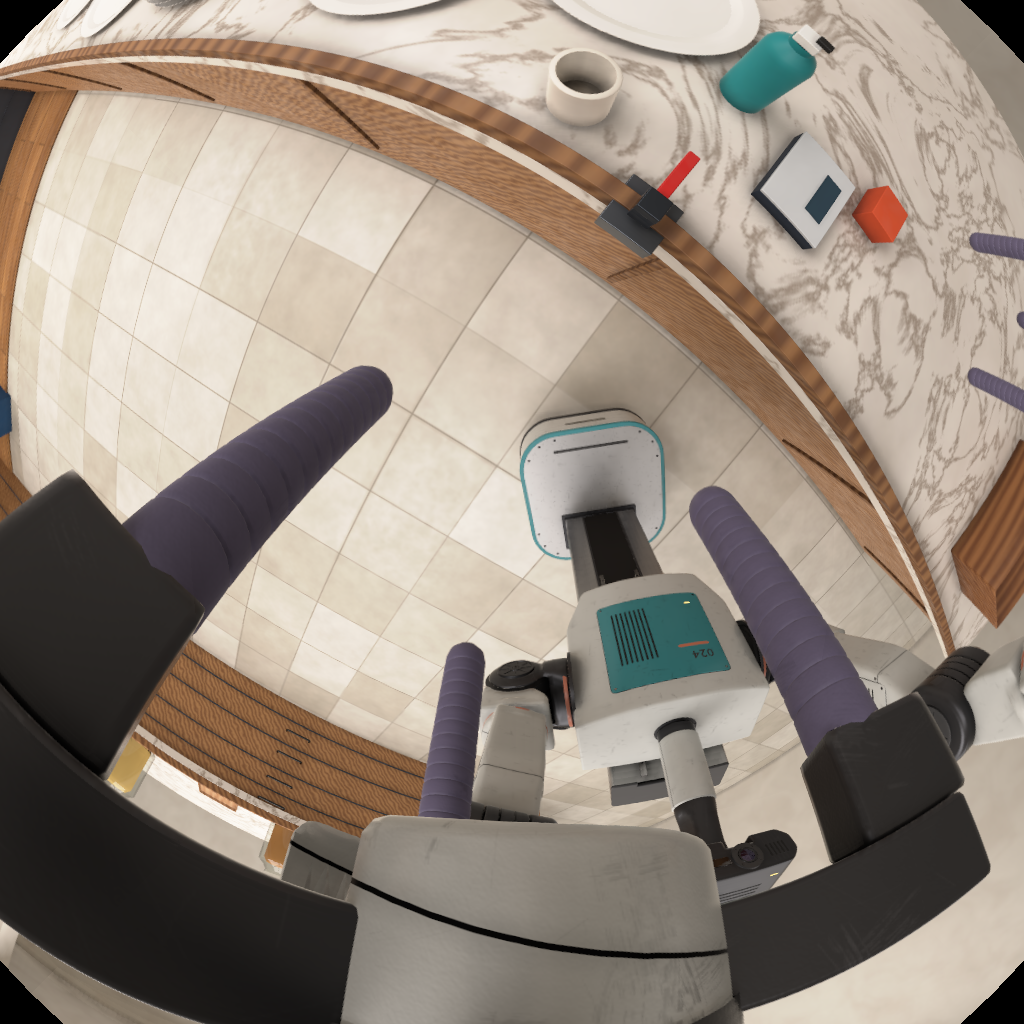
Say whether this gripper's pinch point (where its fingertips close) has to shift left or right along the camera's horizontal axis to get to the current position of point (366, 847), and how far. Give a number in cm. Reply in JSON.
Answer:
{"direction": "left", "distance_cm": 1.7}

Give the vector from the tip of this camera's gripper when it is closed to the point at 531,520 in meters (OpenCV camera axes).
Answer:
(0.067, 0.024, 1.304)

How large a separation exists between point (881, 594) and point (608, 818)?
3379 mm

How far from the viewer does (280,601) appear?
2.04 meters

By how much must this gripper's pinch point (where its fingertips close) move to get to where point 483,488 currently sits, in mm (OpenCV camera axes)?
(-119, -102, 1537)

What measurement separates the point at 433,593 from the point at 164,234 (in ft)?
7.42

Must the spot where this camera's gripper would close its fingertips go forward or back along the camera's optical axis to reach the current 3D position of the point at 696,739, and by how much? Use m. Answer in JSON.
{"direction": "forward", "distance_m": 0.350}

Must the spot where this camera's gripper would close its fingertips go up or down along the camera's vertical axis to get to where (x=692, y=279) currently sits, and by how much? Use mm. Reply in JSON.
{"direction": "up", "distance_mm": 372}

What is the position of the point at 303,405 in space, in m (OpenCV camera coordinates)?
(-0.041, -0.021, 0.072)

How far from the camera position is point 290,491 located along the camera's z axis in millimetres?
60

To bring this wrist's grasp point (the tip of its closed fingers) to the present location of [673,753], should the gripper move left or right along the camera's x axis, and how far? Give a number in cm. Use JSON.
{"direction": "right", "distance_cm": 22.7}

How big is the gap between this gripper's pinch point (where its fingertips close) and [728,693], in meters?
0.54

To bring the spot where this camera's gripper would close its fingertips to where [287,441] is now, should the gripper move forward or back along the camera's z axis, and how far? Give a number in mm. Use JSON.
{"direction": "back", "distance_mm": 79}

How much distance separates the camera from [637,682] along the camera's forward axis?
0.55m

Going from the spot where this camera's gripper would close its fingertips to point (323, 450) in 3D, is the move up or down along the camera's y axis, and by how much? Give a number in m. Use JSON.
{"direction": "up", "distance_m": 0.017}

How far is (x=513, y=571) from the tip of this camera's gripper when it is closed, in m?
1.75

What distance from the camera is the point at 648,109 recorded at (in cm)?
38.2

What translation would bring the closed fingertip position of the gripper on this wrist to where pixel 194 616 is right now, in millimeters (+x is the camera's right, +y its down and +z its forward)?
(-36, 6, -107)

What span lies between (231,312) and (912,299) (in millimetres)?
2218

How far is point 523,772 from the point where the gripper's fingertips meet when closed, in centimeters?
36.2
